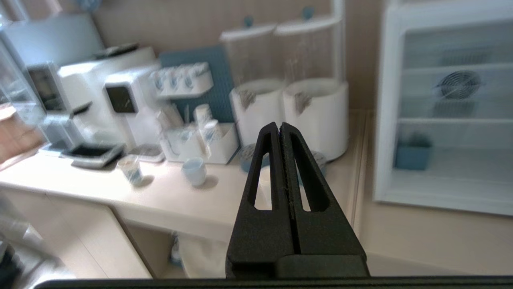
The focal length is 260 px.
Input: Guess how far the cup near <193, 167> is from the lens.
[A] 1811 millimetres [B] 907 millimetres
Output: B
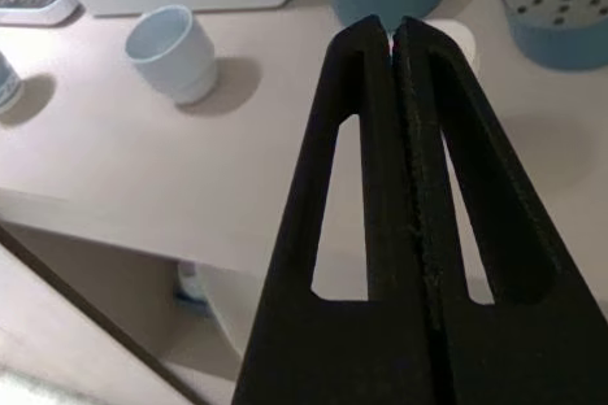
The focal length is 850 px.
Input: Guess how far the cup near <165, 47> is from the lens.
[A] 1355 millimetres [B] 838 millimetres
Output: B
